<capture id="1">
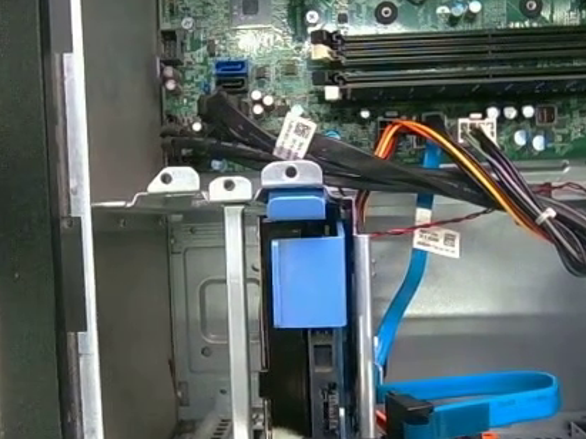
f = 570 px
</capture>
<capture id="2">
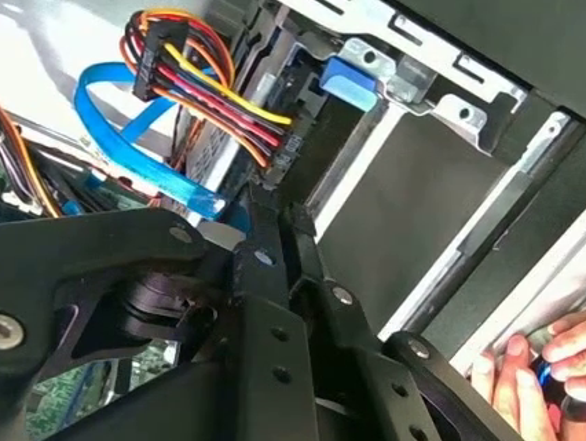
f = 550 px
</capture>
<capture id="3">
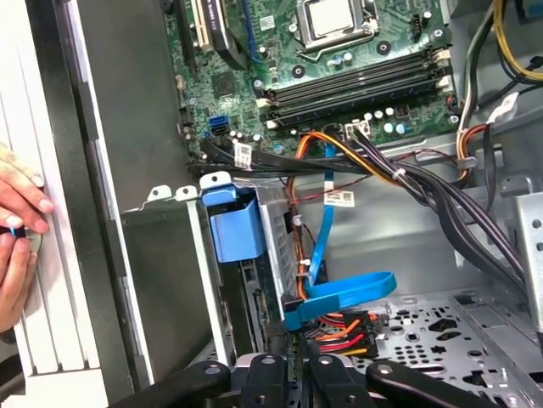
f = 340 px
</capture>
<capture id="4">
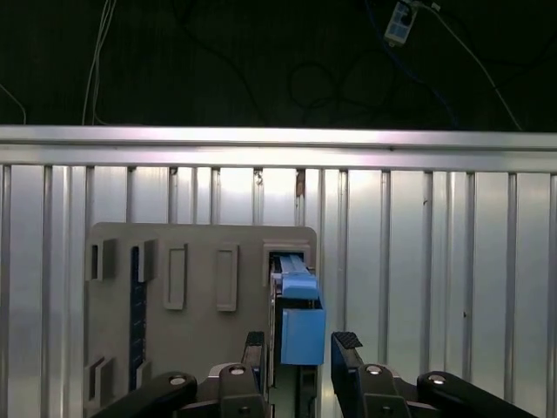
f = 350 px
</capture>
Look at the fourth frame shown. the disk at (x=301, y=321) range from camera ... 16 cm
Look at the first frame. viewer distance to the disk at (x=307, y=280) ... 16 cm
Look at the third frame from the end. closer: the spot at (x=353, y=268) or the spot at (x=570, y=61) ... the spot at (x=570, y=61)
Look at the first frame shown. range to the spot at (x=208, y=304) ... 32 cm
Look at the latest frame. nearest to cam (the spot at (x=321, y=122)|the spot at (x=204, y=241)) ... the spot at (x=204, y=241)
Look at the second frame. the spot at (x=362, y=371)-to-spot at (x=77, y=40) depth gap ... 19 cm
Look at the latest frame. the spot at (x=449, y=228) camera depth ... 32 cm
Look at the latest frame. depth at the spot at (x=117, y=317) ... 32 cm
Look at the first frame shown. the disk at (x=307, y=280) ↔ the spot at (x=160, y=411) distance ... 15 cm
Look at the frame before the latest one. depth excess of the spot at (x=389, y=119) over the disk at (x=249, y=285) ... 11 cm
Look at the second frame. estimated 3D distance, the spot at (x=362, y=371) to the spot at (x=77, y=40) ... 26 cm
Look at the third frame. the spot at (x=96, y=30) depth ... 20 cm
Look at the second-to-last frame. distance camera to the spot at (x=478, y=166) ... 25 cm
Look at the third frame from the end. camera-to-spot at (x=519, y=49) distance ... 15 cm
